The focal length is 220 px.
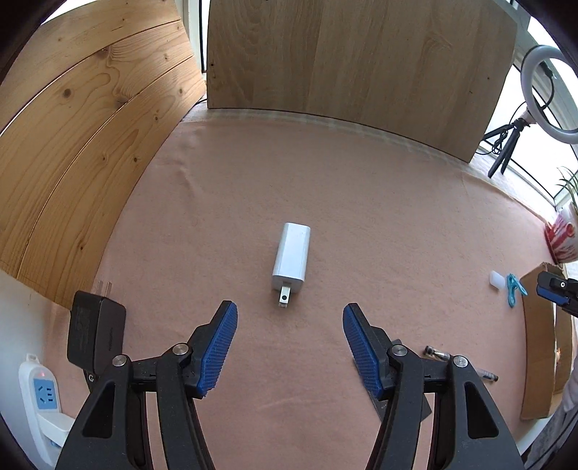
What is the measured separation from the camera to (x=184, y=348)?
0.237ft

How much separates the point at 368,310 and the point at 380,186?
0.175 metres

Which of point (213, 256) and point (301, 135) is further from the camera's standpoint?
point (301, 135)

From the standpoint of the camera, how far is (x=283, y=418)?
0.145 meters

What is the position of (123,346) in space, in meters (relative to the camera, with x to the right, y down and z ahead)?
(-0.162, 0.099, 0.157)

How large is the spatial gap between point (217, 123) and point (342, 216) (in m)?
0.264

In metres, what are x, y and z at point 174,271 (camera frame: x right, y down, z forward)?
(-0.114, 0.026, 0.201)

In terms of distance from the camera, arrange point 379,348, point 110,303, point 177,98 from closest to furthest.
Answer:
point 379,348 < point 110,303 < point 177,98

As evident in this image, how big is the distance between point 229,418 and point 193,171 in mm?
283

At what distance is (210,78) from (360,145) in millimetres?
292

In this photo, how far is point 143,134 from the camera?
24.8 cm

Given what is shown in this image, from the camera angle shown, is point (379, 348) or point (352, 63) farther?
point (352, 63)

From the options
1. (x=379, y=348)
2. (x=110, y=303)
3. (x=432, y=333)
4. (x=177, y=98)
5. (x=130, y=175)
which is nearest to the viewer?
(x=379, y=348)

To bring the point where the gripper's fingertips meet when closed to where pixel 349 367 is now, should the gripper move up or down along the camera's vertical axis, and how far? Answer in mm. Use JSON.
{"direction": "down", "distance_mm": 73}

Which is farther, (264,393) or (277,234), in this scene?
(277,234)

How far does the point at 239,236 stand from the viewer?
8.89 inches

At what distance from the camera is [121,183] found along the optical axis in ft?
0.724

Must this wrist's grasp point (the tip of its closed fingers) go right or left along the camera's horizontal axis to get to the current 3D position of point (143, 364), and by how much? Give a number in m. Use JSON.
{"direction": "left", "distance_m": 0.057}

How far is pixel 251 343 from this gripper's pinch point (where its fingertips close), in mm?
74

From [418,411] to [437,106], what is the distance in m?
0.477

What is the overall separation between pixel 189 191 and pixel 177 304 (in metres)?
0.139

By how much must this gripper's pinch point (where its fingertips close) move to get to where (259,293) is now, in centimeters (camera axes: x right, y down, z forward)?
(-2.7, 0.8, 6.9)

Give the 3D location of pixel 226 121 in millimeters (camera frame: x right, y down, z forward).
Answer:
(-106, -213, 327)

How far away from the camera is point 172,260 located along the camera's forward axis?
206 millimetres

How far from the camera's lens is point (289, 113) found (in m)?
0.353

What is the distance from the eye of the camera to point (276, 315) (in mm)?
190

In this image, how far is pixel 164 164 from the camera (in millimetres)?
270
